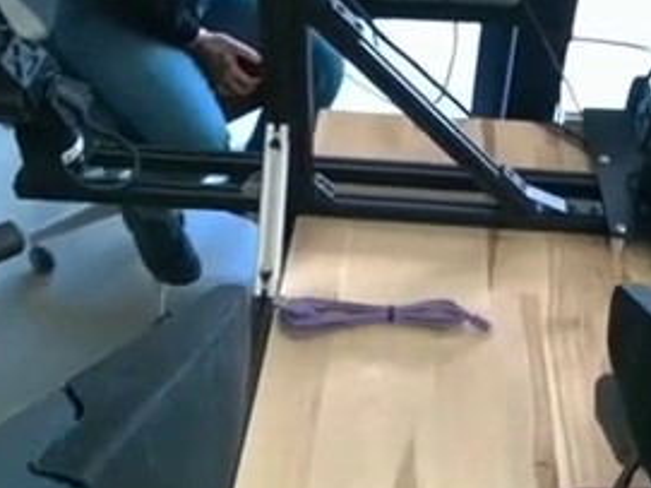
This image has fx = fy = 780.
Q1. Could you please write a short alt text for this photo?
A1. A tied bundle of cable lies on a wooden tabletop beside a black metal frame, with a seated person in the background.

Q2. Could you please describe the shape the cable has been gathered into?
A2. It is folded into a long, narrow bundle that is pinched in at the middle, a bit like a stretched bow.

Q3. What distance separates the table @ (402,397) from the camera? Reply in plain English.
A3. Roughly 61.3 cm.

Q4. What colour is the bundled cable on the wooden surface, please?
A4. The bundled cable is purple.

